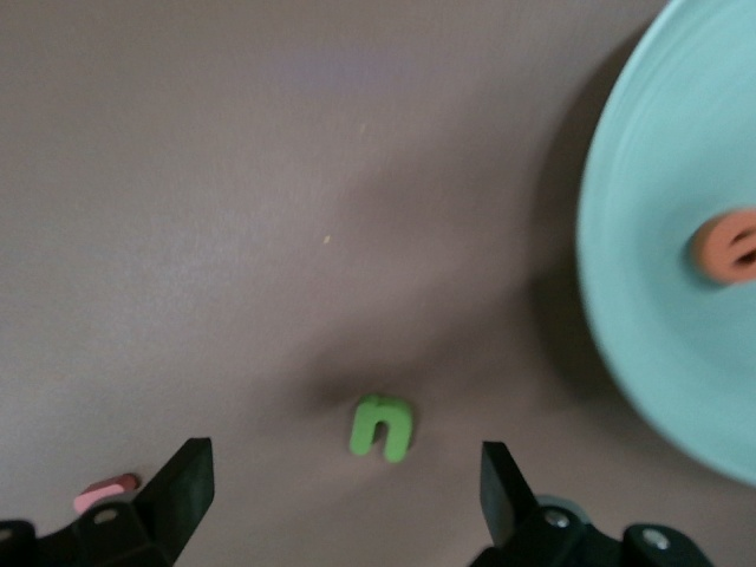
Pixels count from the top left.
Is the round mint-green plate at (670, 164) located at the right of the gripper, in this picture? True or false? Answer: true
Gripper-frame vertical error to the round mint-green plate? Report lengths in mm. Answer: Aligning the fingers with the round mint-green plate, as seen in the wrist camera, takes a vertical move of 102 mm up.
In the direction the gripper is pointing, how far off is the round mint-green plate? Report lengths in mm. Answer: The gripper's remaining advance to be level with the round mint-green plate is 9 mm.
